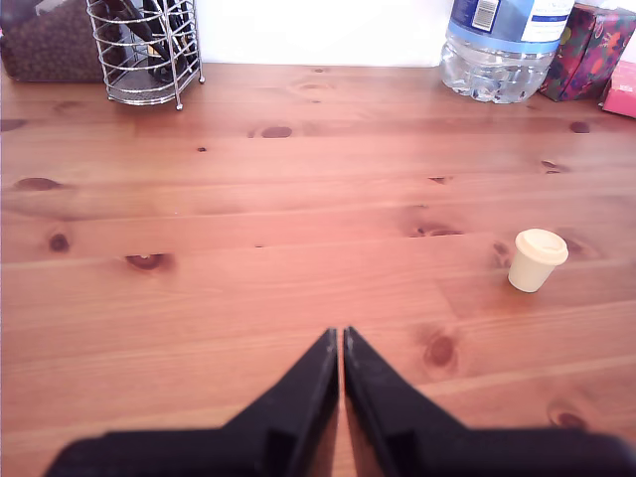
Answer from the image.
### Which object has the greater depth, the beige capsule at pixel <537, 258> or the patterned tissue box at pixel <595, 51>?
The patterned tissue box.

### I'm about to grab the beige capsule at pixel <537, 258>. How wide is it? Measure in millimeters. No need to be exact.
49 mm.

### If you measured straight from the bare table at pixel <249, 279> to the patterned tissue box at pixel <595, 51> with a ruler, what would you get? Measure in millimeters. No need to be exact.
604 mm.

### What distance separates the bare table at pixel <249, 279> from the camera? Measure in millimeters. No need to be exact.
341 mm.

